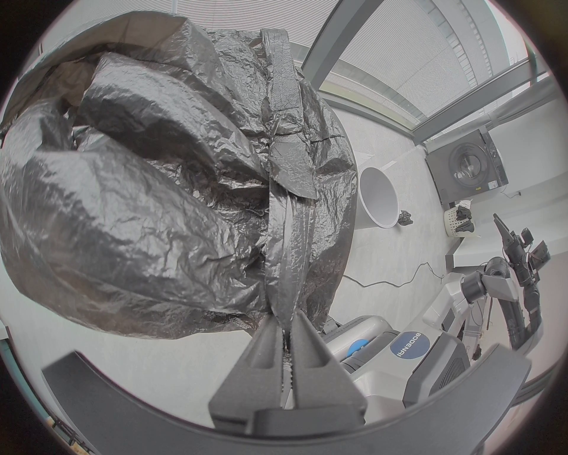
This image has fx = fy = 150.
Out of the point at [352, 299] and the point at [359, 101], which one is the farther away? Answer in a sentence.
In terms of distance to the camera, between the point at [352, 299] and the point at [359, 101] the larger belongs to the point at [359, 101].
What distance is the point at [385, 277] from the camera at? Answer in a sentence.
In camera coordinates, the point at [385, 277] has a depth of 726 mm.
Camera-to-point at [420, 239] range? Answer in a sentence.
Seen from the camera, the point at [420, 239] lies at a depth of 935 mm.
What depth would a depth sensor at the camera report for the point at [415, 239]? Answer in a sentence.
The point at [415, 239] appears at a camera distance of 906 mm.
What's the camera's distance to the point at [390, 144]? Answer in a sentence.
Measured from the camera, the point at [390, 144] is 1034 mm away.
